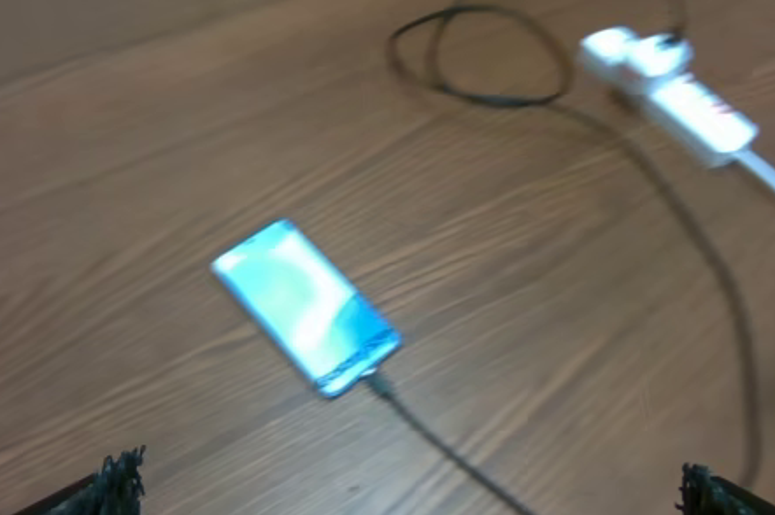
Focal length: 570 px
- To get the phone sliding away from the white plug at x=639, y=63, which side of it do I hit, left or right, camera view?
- right
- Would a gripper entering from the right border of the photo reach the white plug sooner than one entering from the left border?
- yes
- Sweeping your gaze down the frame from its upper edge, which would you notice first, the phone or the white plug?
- the white plug
